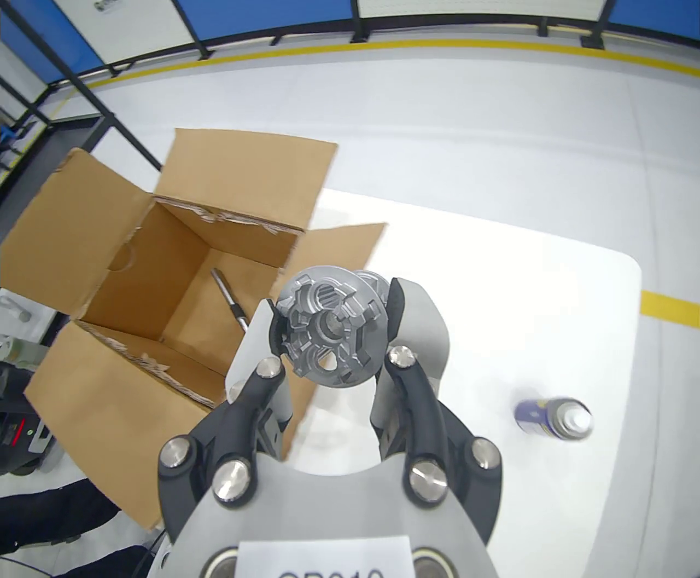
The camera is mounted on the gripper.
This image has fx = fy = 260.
Report the depth value at the gear at (329, 333). No need to be exact.
Maybe 5 in.
Estimate depth: the spot at (151, 107). No need to be exact.
Maybe 77 in.
how far is it the gear at (329, 333) to the spot at (124, 532)
No need to be exact.
Best guess: 57 in.
Relative to the spot at (124, 532), how far back does the spot at (539, 144) sit? No need to be exact.
12 in, approximately.
What's the camera depth reading for the spot at (388, 181)? No need to be exact.
It's about 50 in away.
What is the depth value of the spot at (391, 264)? No need to be exact.
I'd say 18 in.
camera to the spot at (553, 559) distance pls
No need to be exact.
Close to 11 in.
What depth would a depth sensor at the camera report for the spot at (457, 91)? No need to be exact.
I'd estimate 57 in.
